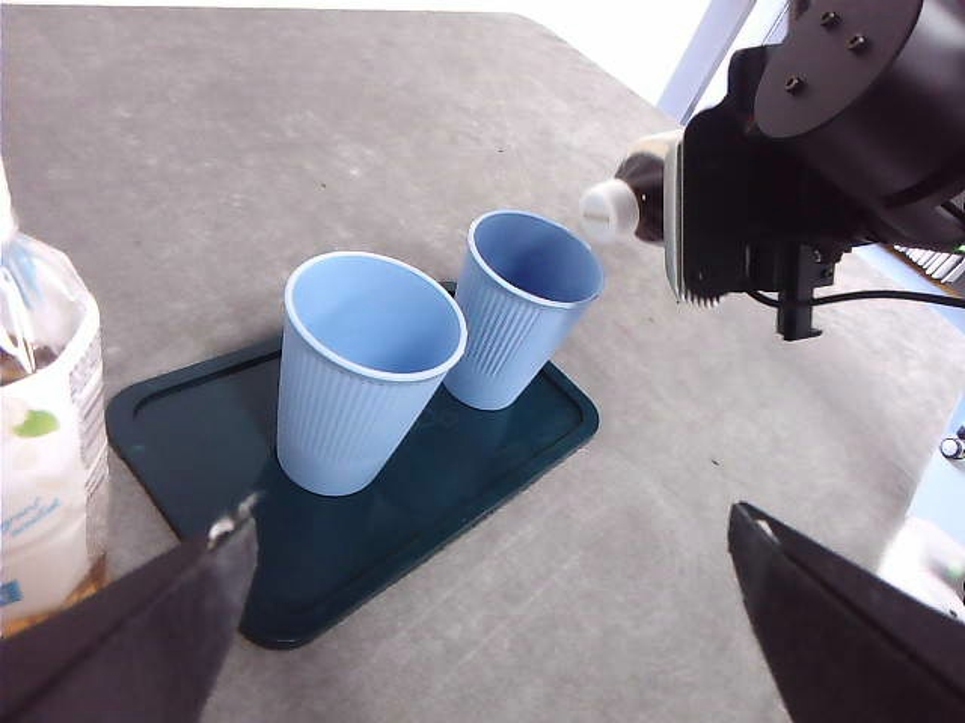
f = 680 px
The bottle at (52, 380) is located 124 mm from the end effector's fingertips.
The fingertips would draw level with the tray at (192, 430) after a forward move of 227 mm.
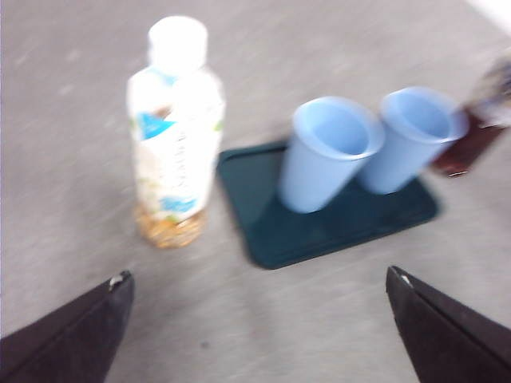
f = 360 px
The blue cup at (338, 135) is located 309 mm from the end effector's fingertips.
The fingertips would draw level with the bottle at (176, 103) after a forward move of 129 mm.
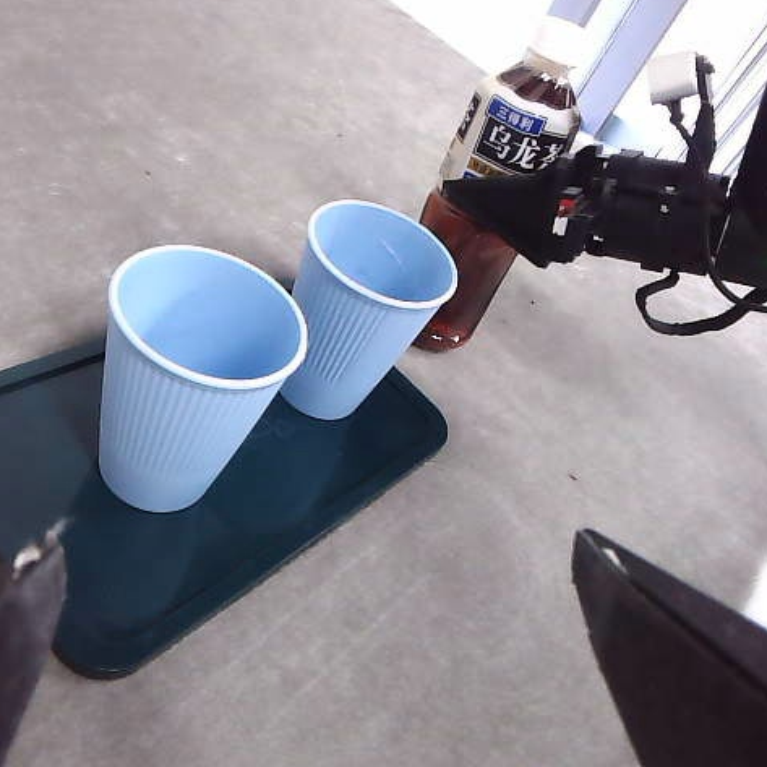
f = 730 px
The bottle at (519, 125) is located 363 mm from the end effector's fingertips.
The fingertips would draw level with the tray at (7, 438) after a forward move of 225 mm.
